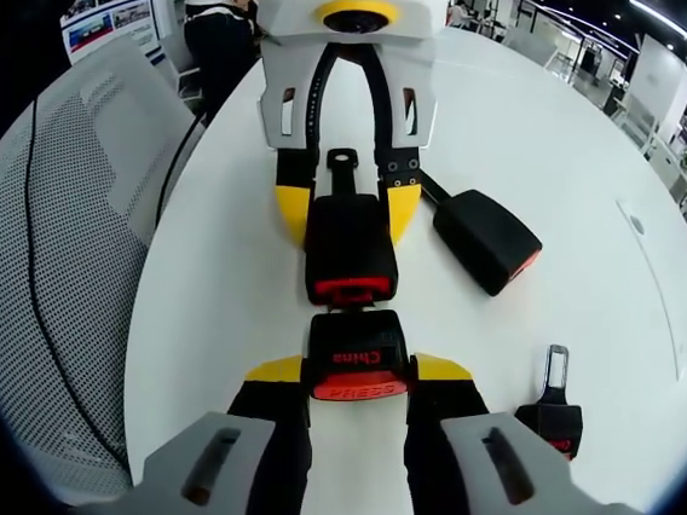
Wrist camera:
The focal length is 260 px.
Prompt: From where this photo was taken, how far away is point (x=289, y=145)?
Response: about 133 mm

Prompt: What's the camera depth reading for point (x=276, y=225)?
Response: about 192 mm

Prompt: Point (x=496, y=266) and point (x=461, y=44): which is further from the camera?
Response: point (x=461, y=44)

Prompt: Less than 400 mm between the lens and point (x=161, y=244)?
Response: yes

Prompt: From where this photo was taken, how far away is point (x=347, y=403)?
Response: about 127 mm

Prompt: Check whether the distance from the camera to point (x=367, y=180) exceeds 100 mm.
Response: yes

